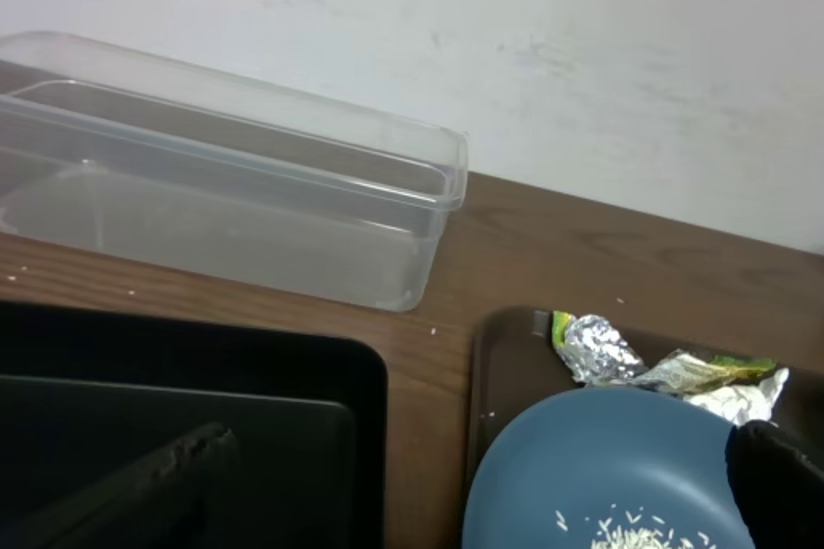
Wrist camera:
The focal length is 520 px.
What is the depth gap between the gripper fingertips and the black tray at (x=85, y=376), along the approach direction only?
138 mm
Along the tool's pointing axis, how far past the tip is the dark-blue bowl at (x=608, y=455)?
145 mm
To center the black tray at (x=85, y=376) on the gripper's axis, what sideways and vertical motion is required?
200 mm left, 92 mm down
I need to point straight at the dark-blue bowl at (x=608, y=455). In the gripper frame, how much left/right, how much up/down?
72 mm right, 152 mm down
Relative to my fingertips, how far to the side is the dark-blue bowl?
72 mm right
